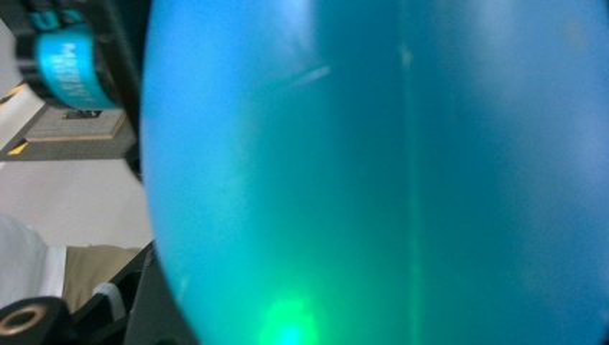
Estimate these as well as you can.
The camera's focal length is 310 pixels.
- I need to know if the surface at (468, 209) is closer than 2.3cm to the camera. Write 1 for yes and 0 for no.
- 0
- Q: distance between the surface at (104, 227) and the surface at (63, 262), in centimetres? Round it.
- About 75cm apart.
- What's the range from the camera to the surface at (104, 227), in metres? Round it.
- Estimated at 1.04m.
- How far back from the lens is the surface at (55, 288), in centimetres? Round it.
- I'd say 36cm.
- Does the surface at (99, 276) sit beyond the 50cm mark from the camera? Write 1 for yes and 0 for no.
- 0
